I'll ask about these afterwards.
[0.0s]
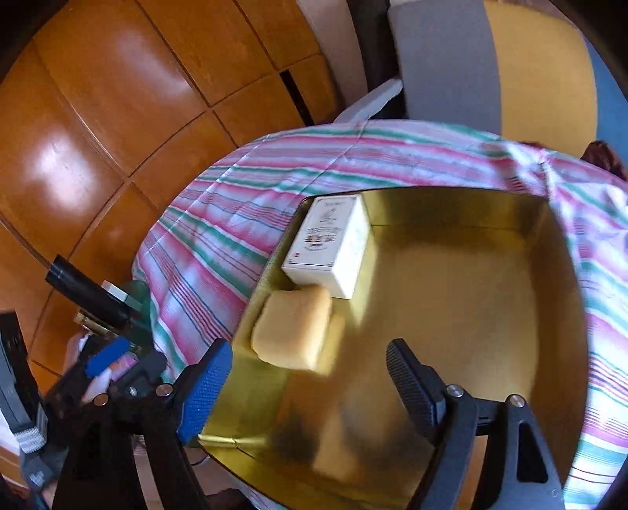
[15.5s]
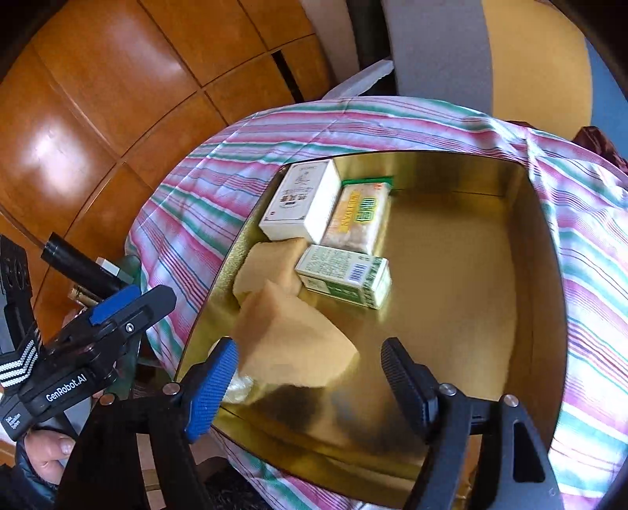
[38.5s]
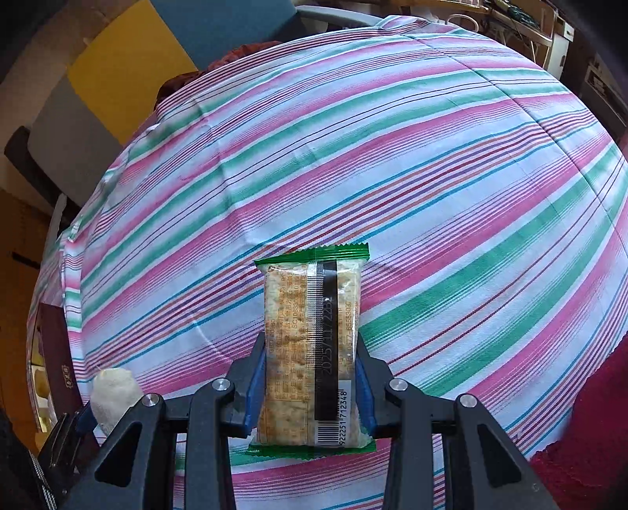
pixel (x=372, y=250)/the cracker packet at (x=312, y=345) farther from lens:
Pixel (x=372, y=250).
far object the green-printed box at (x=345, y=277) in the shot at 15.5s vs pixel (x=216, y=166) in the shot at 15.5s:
Pixel (x=216, y=166) in the shot at 15.5s.
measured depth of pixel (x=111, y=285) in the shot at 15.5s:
15.8 inches.
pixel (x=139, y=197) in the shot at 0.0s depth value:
24.3 inches.
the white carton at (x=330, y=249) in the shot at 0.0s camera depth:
8.2 inches.
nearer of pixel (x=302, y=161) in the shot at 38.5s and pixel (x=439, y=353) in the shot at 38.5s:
Pixel (x=439, y=353) in the shot at 38.5s.
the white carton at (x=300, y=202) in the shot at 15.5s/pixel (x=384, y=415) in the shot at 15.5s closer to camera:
Pixel (x=384, y=415) in the shot at 15.5s.
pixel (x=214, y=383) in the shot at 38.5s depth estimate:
3.0 inches.
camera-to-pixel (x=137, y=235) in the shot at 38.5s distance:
8.3 inches.
